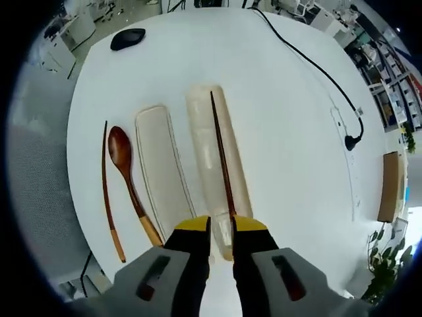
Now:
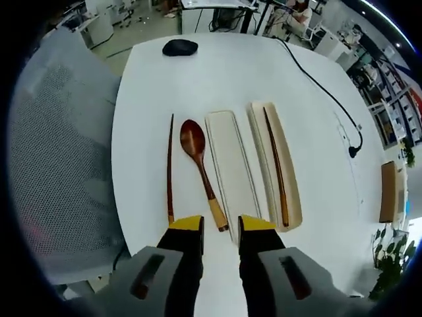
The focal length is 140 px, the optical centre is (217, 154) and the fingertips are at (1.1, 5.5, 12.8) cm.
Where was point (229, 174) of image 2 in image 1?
[160, 182]
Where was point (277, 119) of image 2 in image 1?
[224, 103]
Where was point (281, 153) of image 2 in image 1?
[228, 143]
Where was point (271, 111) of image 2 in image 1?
[220, 94]
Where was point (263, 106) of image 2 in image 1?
[210, 90]
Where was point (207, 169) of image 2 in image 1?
[135, 181]
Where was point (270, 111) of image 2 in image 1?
[218, 95]
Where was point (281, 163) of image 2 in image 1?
[227, 155]
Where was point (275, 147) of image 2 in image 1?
[220, 138]
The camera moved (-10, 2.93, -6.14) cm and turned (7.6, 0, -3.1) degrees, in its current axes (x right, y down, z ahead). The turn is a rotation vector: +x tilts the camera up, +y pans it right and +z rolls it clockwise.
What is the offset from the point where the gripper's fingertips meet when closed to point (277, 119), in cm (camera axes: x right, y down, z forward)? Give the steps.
Match in image 1: (224, 103)
Lens distortion: too large to triangulate
Estimated depth ≈ 24.5 cm
Right of the camera ≈ 11.4 cm
Down from the camera ≈ -6.8 cm
Offset = (right, down, depth) − fingertips = (11.4, -6.8, 24.5) − (1.1, 5.5, 12.8) = (10.3, -12.3, 11.7) cm
Is that point where the fingertips would close? no
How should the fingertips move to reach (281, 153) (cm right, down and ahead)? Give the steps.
Match in image 1: (228, 143)
Lens distortion: too large to triangulate
Estimated depth ≈ 23.5 cm
Right of the camera ≈ 11.5 cm
Down from the camera ≈ -0.2 cm
Offset = (right, down, depth) − fingertips = (11.5, -0.2, 23.5) − (1.1, 5.5, 12.8) = (10.4, -5.7, 10.7) cm
Is that point where the fingertips would close? no
